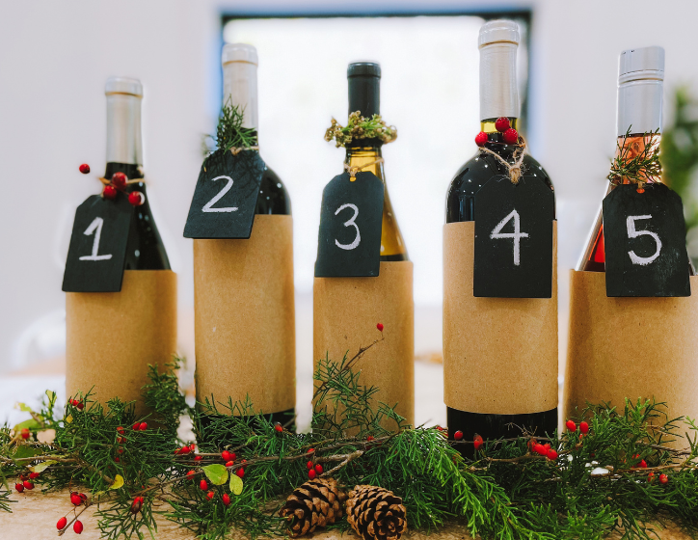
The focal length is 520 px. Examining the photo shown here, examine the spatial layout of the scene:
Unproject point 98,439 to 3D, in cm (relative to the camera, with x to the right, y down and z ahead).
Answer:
(-22, 15, 45)

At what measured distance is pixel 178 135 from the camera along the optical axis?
3012 mm

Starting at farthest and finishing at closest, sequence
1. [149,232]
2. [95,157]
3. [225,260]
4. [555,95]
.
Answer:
[555,95] > [95,157] > [149,232] > [225,260]

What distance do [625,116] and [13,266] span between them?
6.17 ft

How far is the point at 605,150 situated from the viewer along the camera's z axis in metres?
2.89

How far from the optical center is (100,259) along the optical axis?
513mm

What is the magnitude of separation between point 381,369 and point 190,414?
19cm

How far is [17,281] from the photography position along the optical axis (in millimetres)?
1787

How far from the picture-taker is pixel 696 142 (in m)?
2.55

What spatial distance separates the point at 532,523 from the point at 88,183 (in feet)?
7.50

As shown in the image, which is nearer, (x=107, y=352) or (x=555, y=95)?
(x=107, y=352)

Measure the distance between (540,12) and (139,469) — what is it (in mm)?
3333

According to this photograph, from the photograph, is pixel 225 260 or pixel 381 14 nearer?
pixel 225 260

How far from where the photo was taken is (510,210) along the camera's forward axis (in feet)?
1.39

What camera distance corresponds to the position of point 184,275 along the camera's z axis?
9.30 ft

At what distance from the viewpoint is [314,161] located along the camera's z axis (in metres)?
3.15

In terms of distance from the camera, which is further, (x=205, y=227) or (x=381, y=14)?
(x=381, y=14)

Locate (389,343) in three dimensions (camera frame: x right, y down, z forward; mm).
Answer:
(37, 68, 479)

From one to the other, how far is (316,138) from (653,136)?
9.48 ft

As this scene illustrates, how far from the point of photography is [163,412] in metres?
0.51

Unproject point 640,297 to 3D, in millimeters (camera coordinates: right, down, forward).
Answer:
(239, 23, 423)

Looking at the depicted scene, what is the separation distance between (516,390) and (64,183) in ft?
6.92

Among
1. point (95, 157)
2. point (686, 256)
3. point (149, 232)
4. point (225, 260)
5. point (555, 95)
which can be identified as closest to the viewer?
point (686, 256)
